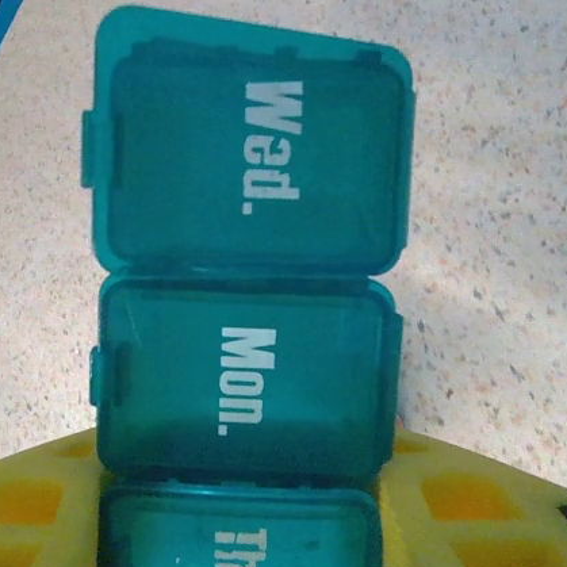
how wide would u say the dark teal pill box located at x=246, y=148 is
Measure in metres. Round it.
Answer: 0.04 metres
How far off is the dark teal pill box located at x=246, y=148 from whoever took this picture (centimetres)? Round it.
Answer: 7 centimetres
